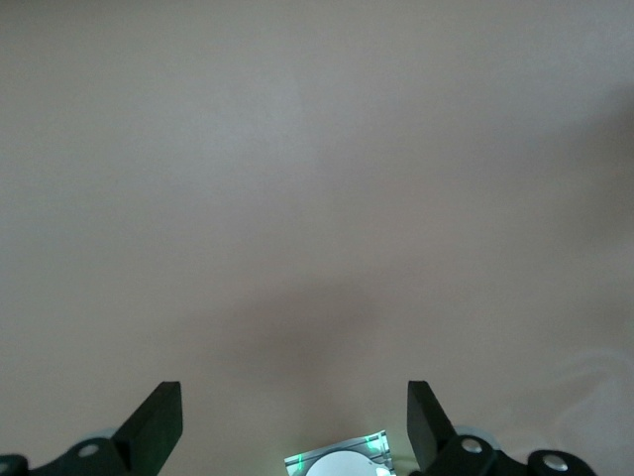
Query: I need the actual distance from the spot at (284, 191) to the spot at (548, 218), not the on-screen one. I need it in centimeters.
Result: Roughly 47.8 centimeters
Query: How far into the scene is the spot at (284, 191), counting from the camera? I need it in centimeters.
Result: Roughly 63.7 centimeters
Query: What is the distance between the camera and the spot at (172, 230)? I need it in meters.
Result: Roughly 0.628 meters
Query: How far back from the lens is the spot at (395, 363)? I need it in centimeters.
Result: Roughly 70.3 centimeters
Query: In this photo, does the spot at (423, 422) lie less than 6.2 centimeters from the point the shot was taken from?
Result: Nope
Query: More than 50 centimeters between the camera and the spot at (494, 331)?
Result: Yep
